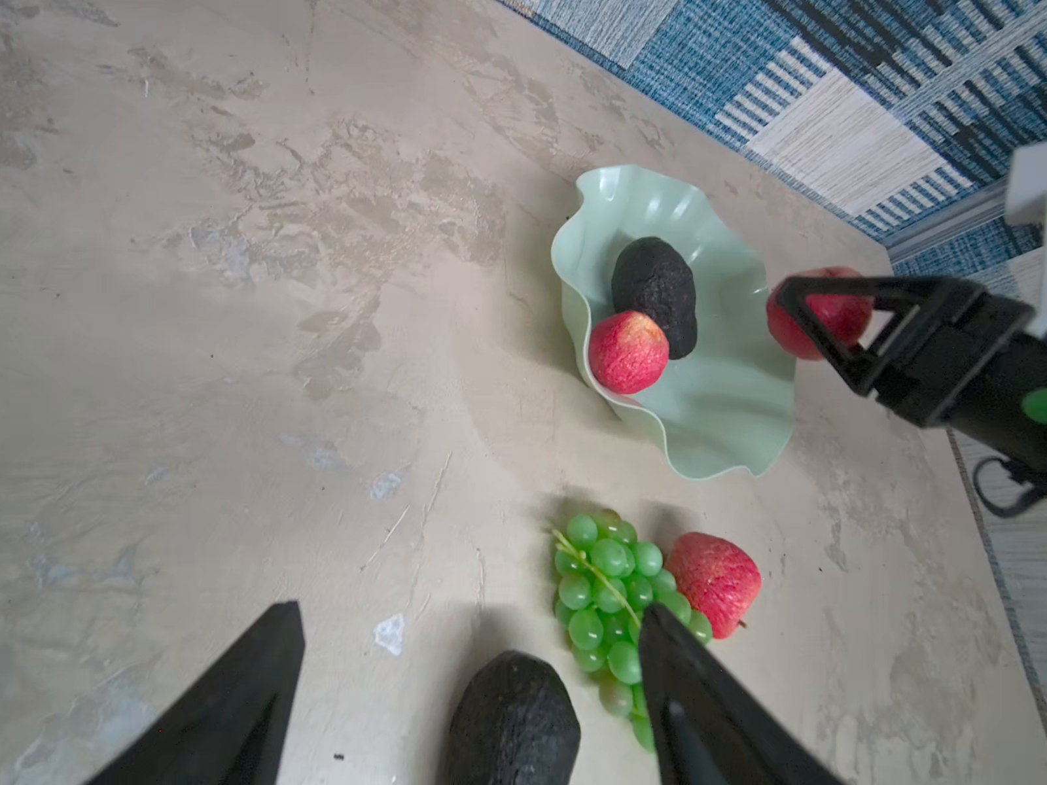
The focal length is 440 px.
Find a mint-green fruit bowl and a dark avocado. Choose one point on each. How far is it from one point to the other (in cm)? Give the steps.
Mint-green fruit bowl: at (716, 410), depth ≈ 34.8 cm
Dark avocado: at (655, 287), depth ≈ 32.0 cm
Gap across the image ≈ 10.5 cm
Depth gap = 34.8 - 32.0 = 2.8 cm
Total distance = sqrt(gap across the image^2 + depth gap^2) = sqrt(10.5^2 + 2.8^2) = 10.9 cm
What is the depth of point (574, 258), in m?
0.318
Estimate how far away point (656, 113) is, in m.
0.513
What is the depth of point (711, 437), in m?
0.323
